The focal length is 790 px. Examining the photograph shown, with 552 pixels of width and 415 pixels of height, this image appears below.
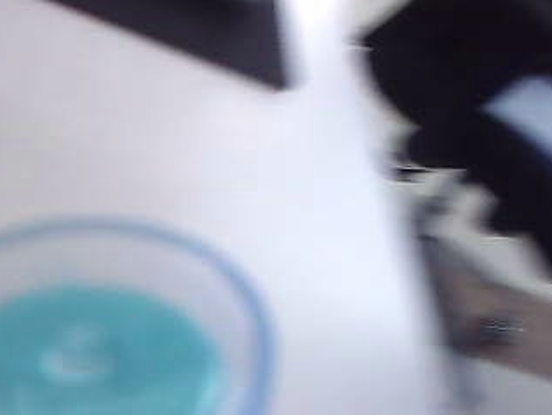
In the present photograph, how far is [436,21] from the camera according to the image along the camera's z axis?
1.125 meters

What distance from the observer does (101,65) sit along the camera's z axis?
326mm

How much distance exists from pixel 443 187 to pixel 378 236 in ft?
3.794

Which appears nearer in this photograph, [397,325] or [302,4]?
[397,325]

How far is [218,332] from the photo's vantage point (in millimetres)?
236

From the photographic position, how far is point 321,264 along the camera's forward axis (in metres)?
0.291

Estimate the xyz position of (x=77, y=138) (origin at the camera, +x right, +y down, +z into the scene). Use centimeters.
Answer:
(-7.1, -2.5, 28.1)

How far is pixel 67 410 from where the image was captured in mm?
180

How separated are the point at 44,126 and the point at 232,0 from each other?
18.0cm

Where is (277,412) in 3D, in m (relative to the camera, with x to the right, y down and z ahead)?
(0.001, 0.059, 0.226)

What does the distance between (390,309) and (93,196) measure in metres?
0.115

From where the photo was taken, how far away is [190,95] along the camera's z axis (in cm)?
34.0

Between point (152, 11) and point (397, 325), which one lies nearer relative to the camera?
point (397, 325)

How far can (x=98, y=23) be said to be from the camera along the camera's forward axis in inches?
13.78

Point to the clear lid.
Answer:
(72,377)

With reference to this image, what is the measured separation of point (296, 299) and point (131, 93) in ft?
0.370

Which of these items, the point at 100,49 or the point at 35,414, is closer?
the point at 35,414

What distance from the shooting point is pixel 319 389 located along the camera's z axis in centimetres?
24.1
